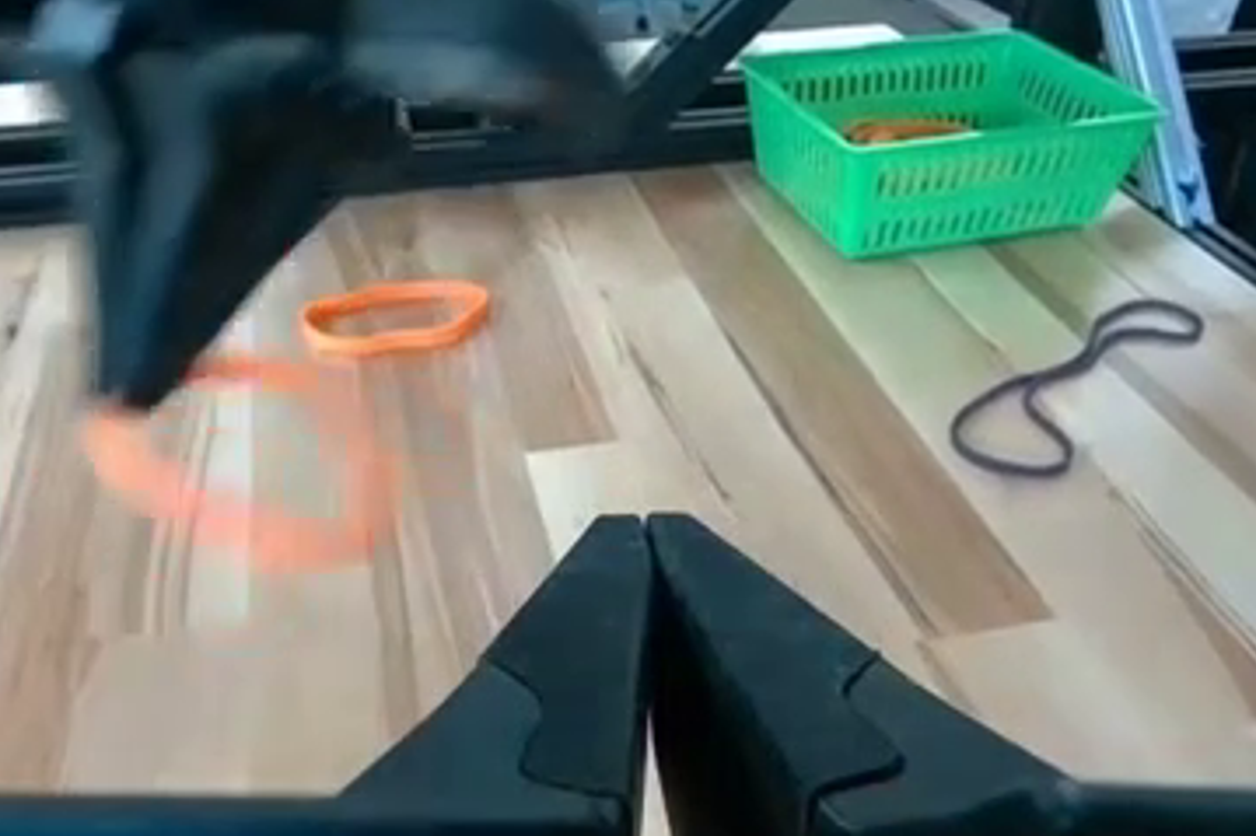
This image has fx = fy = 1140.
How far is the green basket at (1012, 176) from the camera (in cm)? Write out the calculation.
True size ≈ 16.6 cm
Edges: (756, 161), (1156, 120)
Size in pixels = √((1156 − 756)² + (161 − 120)²) = 402 px
Distance = focal length × true size / size in pixels = 1140 × 16.6 / 402 = 47.1 cm
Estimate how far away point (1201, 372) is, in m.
0.412
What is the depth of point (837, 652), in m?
0.075
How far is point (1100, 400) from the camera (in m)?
0.398
